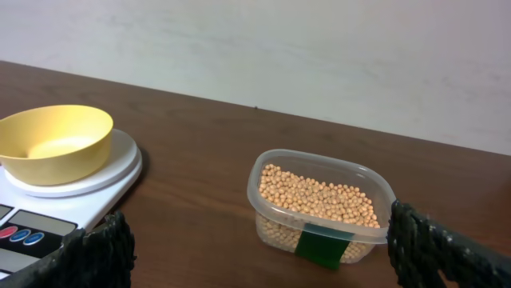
Suppose I mirror this picture across its vertical axis. Would the bowl at 53,136 then appear on the left or right?
=> right
Compared with the spot now at the image centre, does the white round-topped scale at 121,162 slip out of the picture earlier or later when the camera turns left?
=> later
